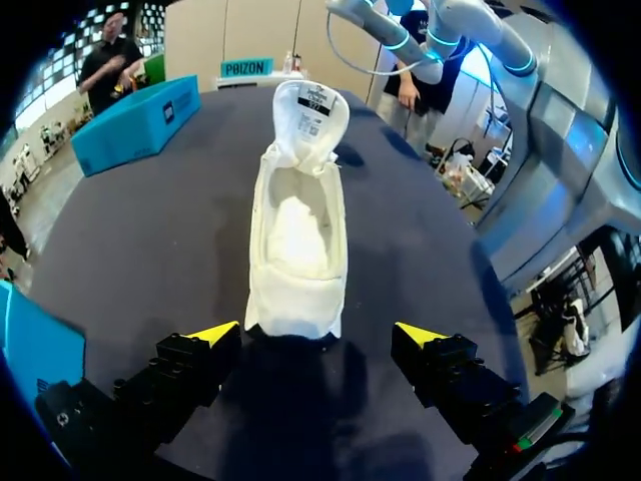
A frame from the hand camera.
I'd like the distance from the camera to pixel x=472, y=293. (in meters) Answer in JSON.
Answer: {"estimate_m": 0.248}
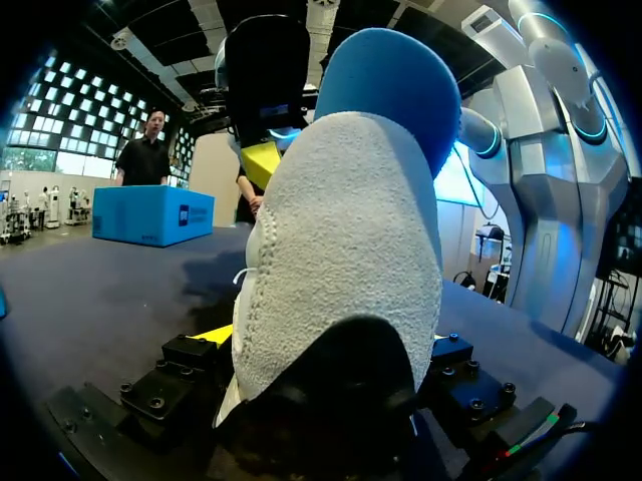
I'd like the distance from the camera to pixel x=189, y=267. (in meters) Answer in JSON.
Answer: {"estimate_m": 0.298}
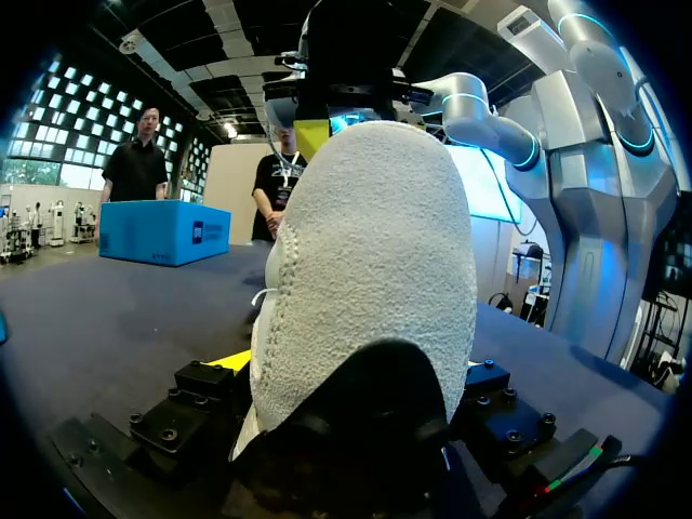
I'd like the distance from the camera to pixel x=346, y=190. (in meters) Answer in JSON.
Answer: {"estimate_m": 0.062}
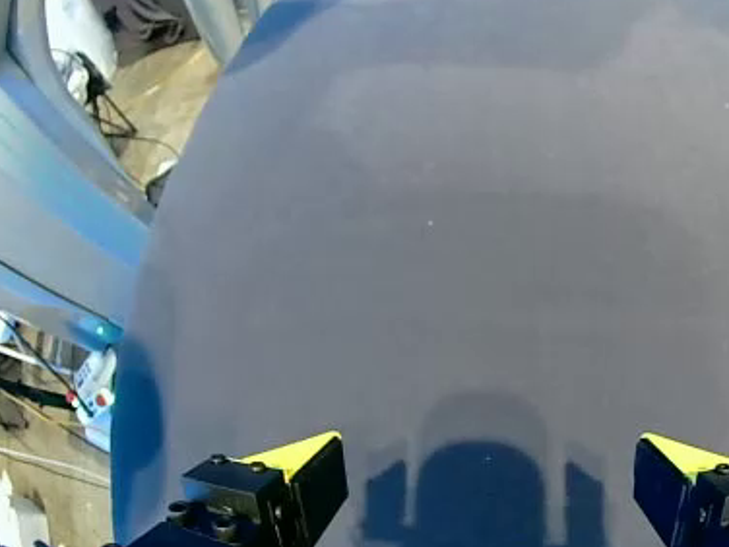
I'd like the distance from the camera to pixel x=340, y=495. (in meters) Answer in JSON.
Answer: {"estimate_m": 0.105}
